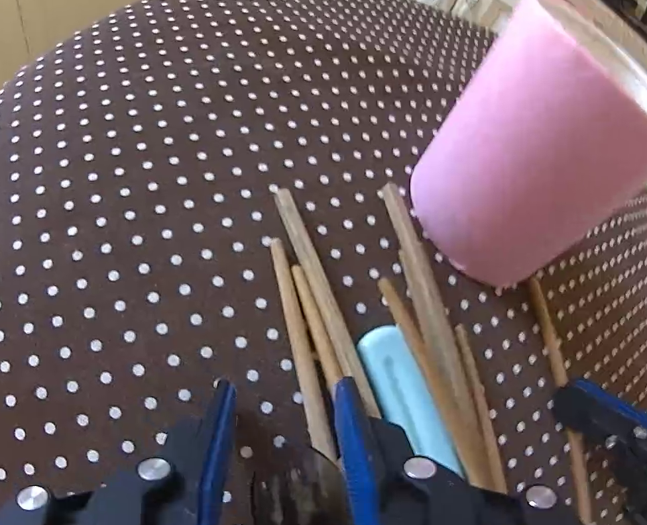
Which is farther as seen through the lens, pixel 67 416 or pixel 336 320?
pixel 336 320

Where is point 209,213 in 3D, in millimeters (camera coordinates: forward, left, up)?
(158, 45, 20)

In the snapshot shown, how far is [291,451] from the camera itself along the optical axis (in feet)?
0.411

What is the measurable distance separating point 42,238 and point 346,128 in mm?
152

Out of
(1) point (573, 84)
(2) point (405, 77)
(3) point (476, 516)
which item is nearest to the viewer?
(3) point (476, 516)

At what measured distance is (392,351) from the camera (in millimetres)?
144

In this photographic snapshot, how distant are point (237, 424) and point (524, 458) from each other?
0.122 m

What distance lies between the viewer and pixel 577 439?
158 millimetres

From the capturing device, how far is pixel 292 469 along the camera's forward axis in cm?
12.2

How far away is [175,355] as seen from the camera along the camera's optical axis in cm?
12.9

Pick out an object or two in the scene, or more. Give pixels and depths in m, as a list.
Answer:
- brown dotted tablecloth [120, 216]: 0.146 m
- pink cup [541, 144]: 0.121 m
- dark spoon [302, 516]: 0.115 m
- pale blue handle [402, 388]: 0.137 m

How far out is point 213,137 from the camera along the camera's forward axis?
0.177m

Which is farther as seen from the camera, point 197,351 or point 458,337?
point 458,337

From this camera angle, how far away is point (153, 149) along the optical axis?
0.165m

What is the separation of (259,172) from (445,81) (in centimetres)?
16.5

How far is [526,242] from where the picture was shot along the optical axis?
156 mm

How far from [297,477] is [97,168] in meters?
0.146

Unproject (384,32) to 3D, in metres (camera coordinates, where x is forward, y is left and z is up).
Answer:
(0.270, -0.049, 0.173)
